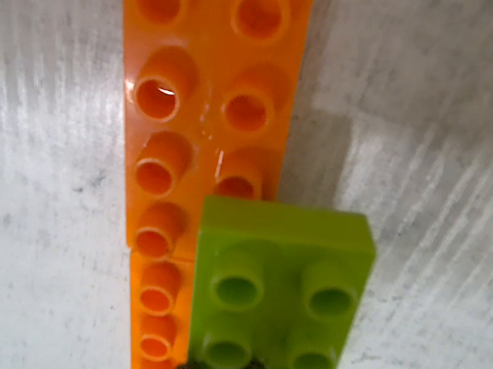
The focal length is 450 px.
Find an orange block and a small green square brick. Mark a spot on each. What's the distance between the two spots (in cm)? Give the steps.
Orange block: at (215, 1), depth ~ 7.5 cm
Small green square brick: at (282, 259), depth ~ 8.0 cm
Gap across the image ~ 4.3 cm
Depth gap = 8.0 - 7.5 = 0.5 cm
Distance = sqrt(gap across the image**2 + depth gap**2) = sqrt(4.3**2 + 0.5**2) = 4.3 cm
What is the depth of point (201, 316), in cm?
8.7
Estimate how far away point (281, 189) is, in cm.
10.6
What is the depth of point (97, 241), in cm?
11.8
